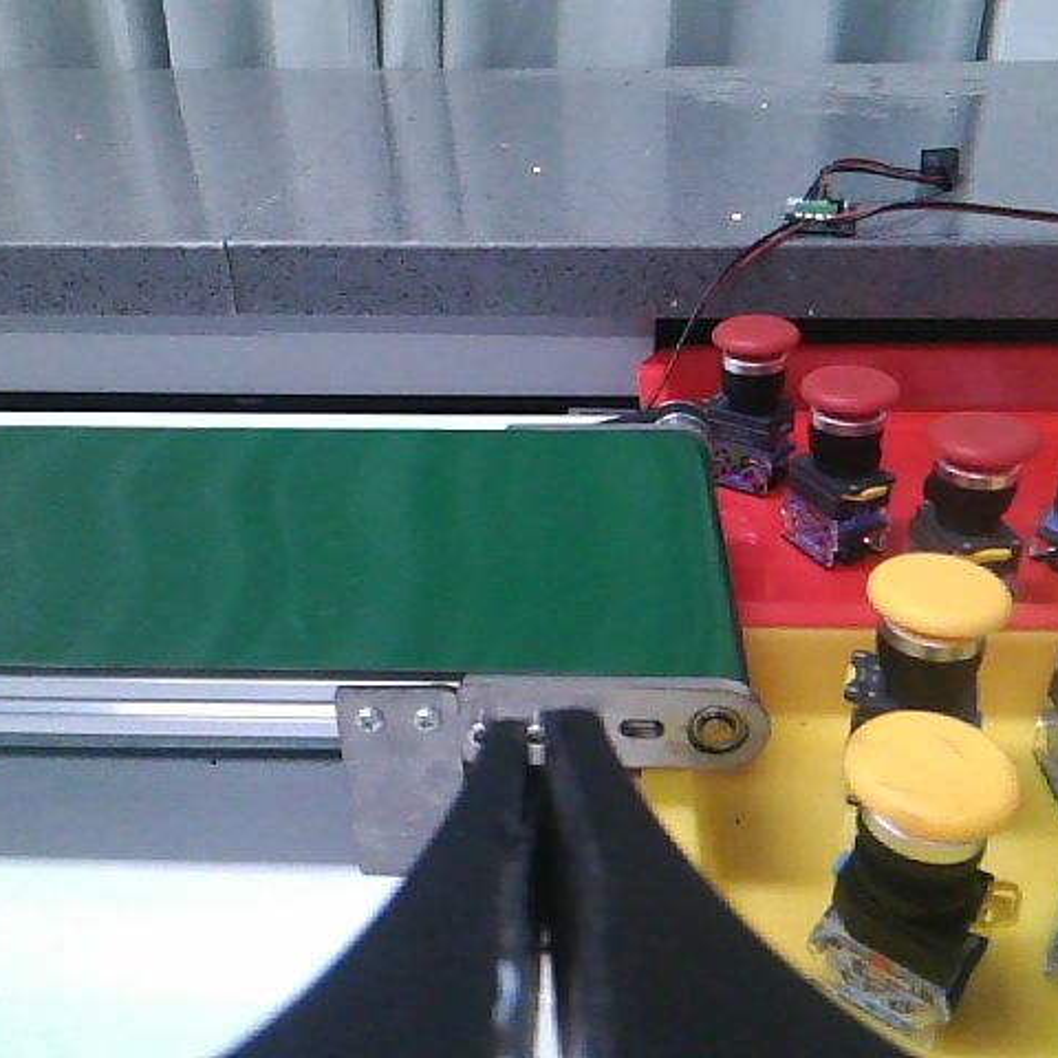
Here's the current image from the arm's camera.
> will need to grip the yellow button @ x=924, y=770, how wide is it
approximately 3.7cm
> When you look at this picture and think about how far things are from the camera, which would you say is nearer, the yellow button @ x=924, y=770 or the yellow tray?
the yellow button
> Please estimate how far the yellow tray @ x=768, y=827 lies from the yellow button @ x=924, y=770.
approximately 9.5cm
